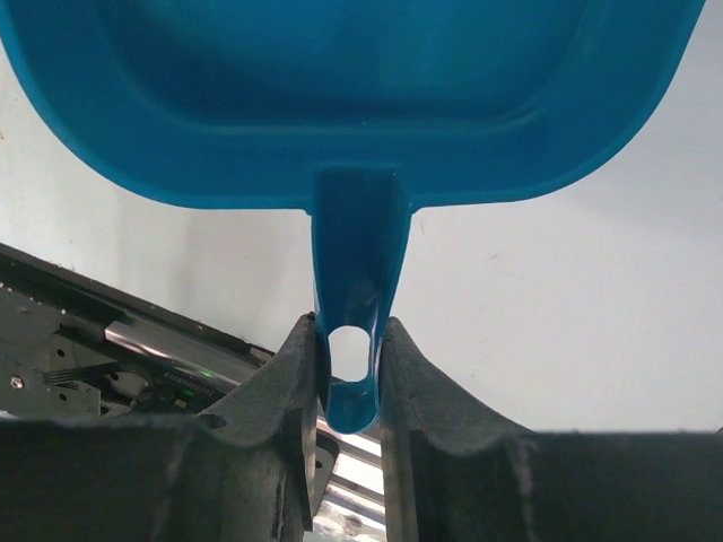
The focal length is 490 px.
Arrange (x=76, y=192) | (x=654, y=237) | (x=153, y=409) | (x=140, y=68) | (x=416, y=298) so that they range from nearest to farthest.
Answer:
(x=140, y=68), (x=654, y=237), (x=416, y=298), (x=76, y=192), (x=153, y=409)

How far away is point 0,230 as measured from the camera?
0.29 meters

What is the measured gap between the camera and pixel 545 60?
10.7cm

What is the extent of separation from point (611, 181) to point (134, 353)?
0.924 ft

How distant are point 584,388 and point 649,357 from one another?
0.03 meters

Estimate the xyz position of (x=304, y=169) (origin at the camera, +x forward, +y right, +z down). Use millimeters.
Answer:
(101, -12, -21)

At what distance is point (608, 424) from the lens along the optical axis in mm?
243

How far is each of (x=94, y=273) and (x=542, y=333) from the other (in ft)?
0.84

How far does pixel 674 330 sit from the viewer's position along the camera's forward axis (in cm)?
21.5

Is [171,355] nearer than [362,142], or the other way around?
[362,142]

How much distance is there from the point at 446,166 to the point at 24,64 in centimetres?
7.8

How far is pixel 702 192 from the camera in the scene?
0.19 m

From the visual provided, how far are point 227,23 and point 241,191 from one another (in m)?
0.04

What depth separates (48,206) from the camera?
10.93 inches

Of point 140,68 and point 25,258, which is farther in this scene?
point 25,258

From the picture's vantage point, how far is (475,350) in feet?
0.81

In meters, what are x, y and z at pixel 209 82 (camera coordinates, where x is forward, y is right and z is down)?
(0.103, -0.032, -0.040)

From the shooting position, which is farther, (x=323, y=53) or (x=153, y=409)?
(x=153, y=409)

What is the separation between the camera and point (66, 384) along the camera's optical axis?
1.076 ft

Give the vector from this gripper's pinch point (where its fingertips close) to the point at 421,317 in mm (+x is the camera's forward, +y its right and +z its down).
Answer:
(96, 33, 7)

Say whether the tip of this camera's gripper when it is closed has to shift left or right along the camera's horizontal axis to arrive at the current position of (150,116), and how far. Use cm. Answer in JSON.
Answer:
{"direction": "left", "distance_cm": 3.9}

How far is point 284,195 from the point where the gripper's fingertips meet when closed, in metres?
0.06

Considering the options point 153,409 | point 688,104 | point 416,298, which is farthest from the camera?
point 153,409

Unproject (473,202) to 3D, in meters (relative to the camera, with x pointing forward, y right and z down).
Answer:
(0.101, 0.023, -0.014)

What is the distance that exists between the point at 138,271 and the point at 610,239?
0.810ft

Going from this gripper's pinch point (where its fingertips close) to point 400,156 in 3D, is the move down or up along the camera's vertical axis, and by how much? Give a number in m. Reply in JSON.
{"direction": "up", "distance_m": 0.042}

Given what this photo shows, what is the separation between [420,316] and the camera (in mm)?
246
